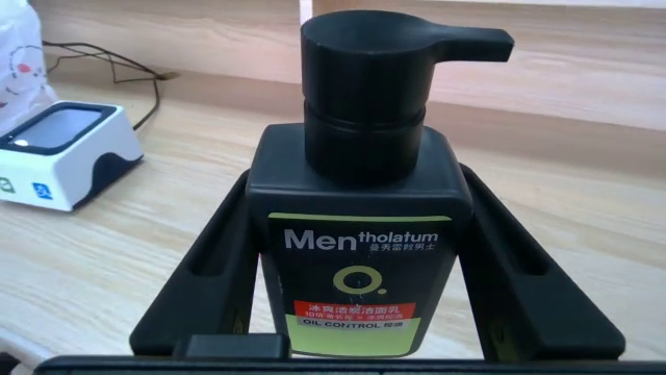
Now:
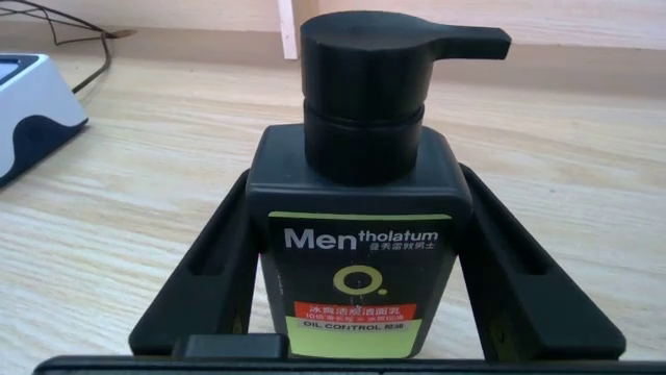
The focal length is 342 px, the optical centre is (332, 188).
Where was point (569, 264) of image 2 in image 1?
hidden
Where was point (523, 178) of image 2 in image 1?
hidden
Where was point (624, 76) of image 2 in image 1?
[587, 149]
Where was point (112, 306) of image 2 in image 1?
hidden
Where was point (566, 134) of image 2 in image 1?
[527, 198]
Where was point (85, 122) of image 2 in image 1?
[141, 157]
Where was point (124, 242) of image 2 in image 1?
[171, 258]
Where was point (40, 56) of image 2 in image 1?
[117, 107]
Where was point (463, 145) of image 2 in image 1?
hidden
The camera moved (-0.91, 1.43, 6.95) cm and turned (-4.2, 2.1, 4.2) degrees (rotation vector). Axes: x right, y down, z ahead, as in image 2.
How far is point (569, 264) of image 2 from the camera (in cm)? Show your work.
Match in image 1: hidden, so can't triangulate
Depth ≈ 18.7 cm
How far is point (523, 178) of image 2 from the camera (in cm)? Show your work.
Match in image 1: hidden, so can't triangulate
Depth ≈ 24.0 cm
